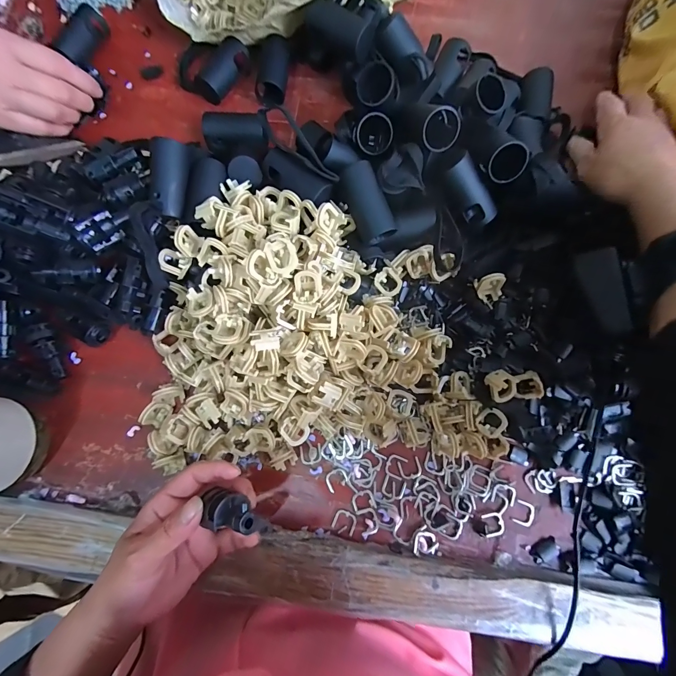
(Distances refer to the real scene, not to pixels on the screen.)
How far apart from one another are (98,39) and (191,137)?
16.0 cm

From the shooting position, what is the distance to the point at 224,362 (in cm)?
28.1

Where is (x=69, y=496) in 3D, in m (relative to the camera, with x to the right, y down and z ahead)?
(-0.230, 0.136, 0.285)

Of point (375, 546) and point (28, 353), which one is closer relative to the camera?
point (375, 546)

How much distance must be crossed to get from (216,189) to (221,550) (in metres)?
0.29

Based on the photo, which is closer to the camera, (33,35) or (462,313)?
(462,313)

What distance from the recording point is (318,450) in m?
0.30

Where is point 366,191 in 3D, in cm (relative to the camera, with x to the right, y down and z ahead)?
(2.4, -12.0, 27.2)

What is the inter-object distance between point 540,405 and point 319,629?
278 mm

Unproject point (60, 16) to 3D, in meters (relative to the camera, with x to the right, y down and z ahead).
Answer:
(-0.319, -0.369, 0.383)

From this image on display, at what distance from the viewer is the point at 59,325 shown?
30.3 centimetres

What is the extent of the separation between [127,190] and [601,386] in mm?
441

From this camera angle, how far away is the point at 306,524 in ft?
0.94

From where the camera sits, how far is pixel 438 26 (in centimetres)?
38.5

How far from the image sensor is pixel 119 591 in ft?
0.70

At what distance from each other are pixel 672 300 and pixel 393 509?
0.25 meters

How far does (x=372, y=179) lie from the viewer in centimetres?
27.1

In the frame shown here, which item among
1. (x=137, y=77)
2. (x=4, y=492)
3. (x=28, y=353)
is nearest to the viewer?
(x=4, y=492)

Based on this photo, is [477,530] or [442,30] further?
[442,30]

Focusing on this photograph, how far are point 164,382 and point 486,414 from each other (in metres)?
0.29

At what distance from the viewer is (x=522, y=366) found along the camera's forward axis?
0.29 meters

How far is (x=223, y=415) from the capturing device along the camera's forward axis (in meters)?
0.28

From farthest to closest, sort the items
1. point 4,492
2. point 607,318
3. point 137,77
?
point 137,77
point 4,492
point 607,318
